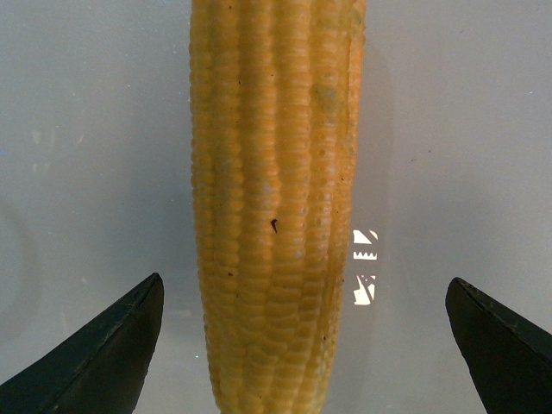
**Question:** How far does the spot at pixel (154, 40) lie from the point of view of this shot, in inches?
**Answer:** I'd estimate 5 inches.

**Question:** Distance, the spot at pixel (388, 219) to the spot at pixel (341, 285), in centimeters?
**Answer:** It comes to 5 centimeters.

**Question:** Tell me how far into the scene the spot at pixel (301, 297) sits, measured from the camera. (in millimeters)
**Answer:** 87 millimeters from the camera.

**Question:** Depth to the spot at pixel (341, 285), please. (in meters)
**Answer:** Looks like 0.10 meters.

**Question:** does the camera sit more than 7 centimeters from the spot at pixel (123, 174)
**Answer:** yep

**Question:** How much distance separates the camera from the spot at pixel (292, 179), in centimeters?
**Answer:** It's roughly 8 centimeters from the lens.

